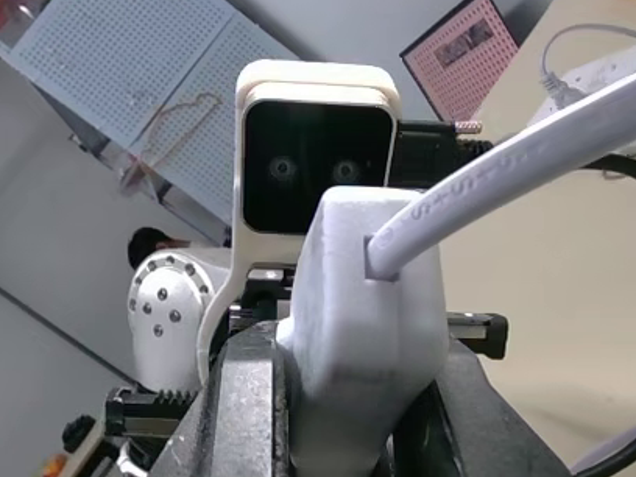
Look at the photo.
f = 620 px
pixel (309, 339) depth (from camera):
7.6 cm
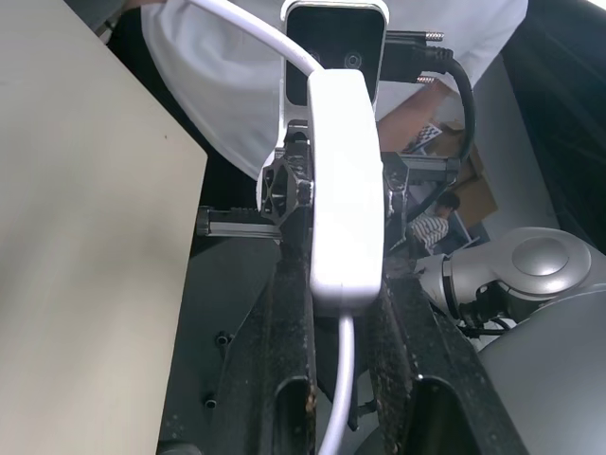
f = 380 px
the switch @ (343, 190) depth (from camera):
7.6 cm
